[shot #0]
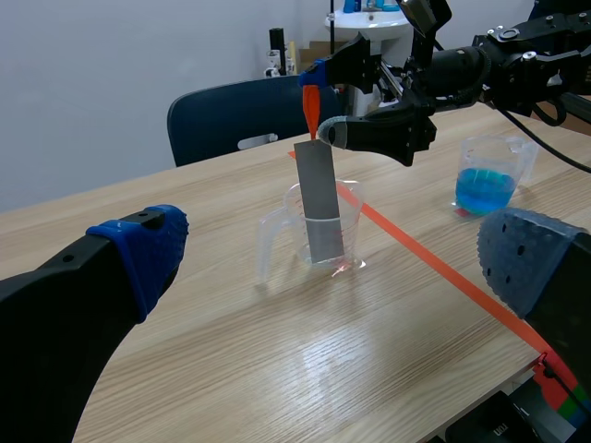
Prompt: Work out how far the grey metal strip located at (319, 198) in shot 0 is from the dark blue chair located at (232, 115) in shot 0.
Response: about 20.4in

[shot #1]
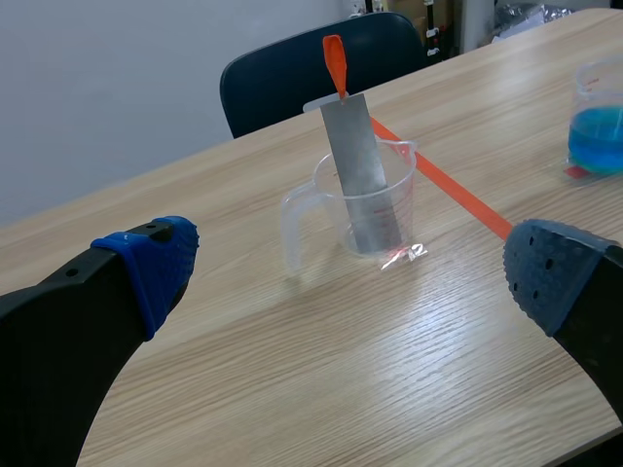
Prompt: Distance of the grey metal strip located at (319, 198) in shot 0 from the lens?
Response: about 17.6in

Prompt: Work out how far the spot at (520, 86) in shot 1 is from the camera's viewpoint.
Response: about 22.5in

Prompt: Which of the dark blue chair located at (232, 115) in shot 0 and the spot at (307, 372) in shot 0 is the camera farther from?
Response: the dark blue chair located at (232, 115) in shot 0

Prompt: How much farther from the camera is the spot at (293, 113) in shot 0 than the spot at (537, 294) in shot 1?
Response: 32.5in

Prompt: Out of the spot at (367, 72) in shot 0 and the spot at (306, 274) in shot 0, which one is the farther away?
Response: the spot at (306, 274) in shot 0

